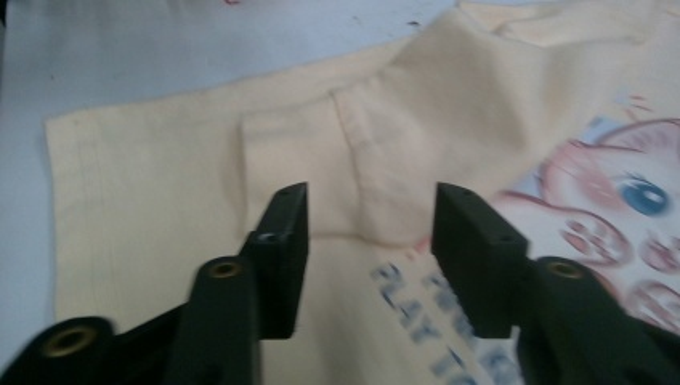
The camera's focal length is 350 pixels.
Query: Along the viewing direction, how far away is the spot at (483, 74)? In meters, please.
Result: 0.159 meters
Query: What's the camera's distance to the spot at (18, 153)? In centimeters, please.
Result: 16.8 centimeters
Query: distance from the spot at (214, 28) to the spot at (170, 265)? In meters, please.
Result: 0.173 meters
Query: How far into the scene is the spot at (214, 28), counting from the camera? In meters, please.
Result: 0.237 meters
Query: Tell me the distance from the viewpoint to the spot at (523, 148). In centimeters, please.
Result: 15.6 centimeters
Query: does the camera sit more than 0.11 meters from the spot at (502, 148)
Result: Yes
